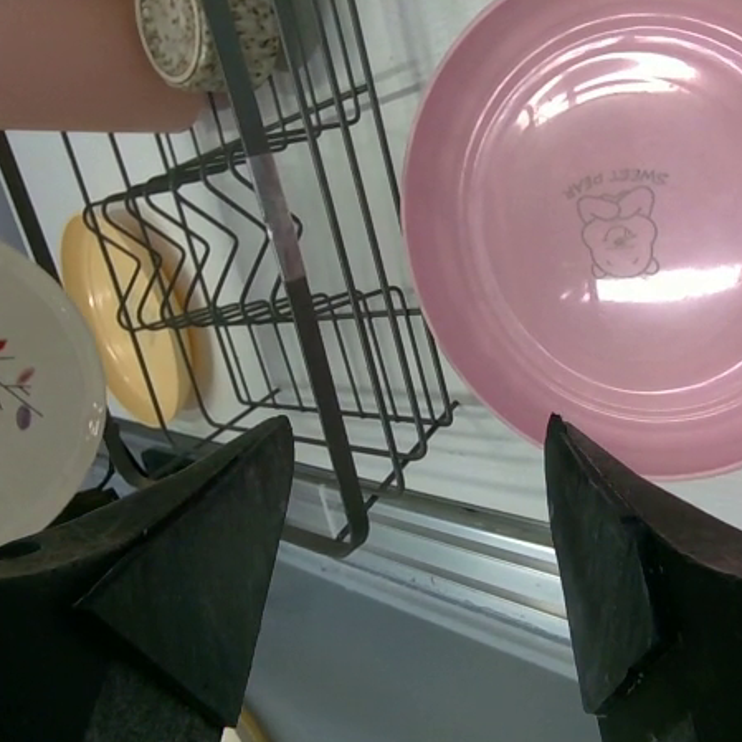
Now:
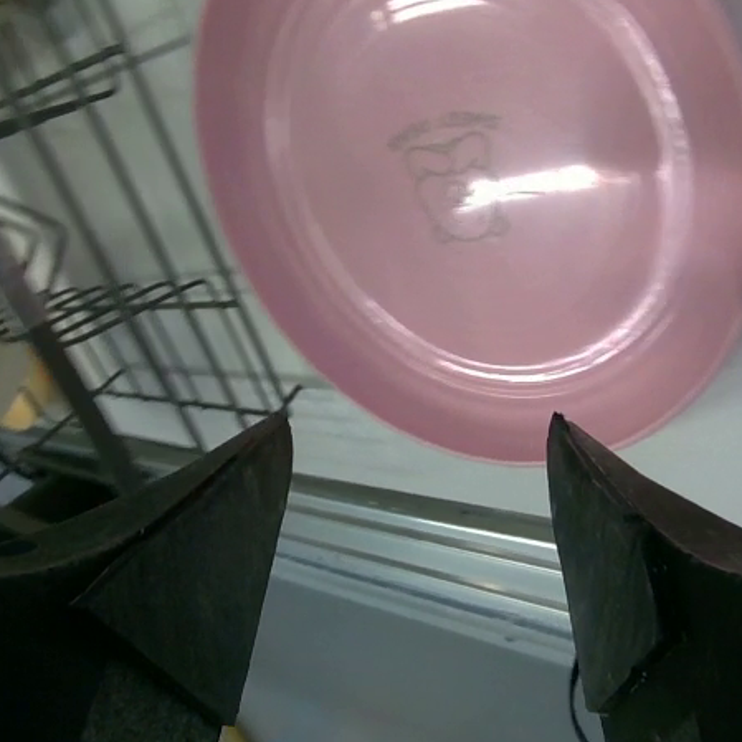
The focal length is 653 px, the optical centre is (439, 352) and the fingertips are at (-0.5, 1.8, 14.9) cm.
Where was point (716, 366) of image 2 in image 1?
out of view
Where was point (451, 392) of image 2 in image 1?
[580, 411]
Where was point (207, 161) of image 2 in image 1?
[407, 192]
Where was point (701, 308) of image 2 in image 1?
out of view
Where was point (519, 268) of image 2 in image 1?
[663, 304]
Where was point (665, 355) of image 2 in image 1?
out of view
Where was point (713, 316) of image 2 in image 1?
out of view
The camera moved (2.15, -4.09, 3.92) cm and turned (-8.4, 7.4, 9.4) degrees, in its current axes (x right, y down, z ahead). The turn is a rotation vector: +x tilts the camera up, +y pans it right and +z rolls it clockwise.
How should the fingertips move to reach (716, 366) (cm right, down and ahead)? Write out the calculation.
In image 1: out of view, so can't triangulate
Estimated depth ≈ 19.2 cm
Right of the camera = (x - centre x) × depth / focal length = (716 - 439) × 19.2 / 653 = 8.1 cm
Down from the camera = (y - centre y) × depth / focal length = (366 - 352) × 19.2 / 653 = 0.4 cm
From the fingertips = (right, down, depth) - fingertips = (8.1, 0.4, 19.2) - (-0.5, 1.8, 14.9) = (8.6, -1.4, 4.3) cm
Would the fingertips close on that exact spot? no
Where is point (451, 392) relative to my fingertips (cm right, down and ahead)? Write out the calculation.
In image 1: (580, 411)
Lens distortion: small
Corrected for the turn = (580, 411) rotated by (8.4, -7.4, -9.4) degrees = (494, 299)
Disparity in y = 299 - 392 = -93 px
Pixels from centre = 299 - 352 = -53 px
Depth = (focal length × move down - pixels from centre × move ahead) / disparity = (653 × (-4.09) - (-53) × 3.92) / (-93) = (-2670.77 - (-207.76)) / (-93) = -2463.01 / (-93) = 26.5 cm
Right of the camera = (x - centre x) × depth / focal length = (451 - 439) × 26.5 / 653 = 0.5 cm
Down from the camera = (y - centre y) × depth / focal length = (392 - 352) × 26.5 / 653 = 1.6 cm
From the fingertips = (right, down, depth) - fingertips = (0.5, 1.6, 26.5) - (-0.5, 1.8, 14.9) = (1.0, -0.2, 11.6) cm
Would the fingertips close on that exact spot? no
